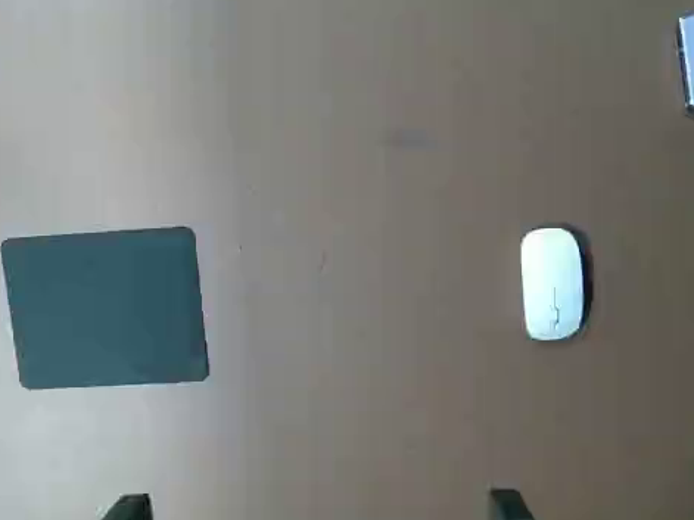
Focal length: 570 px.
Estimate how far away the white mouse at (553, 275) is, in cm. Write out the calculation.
Physical size ~ 11.3 cm
Edges: (553, 227), (553, 339)
Size in the image = 339 - 227 = 112 px
Distance from the camera = focal length * physical size / size in the image = 570 * 11.3 / 112 = 57.5 cm
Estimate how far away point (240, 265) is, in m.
0.593
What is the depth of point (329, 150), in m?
0.575
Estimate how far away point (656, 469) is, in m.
0.604
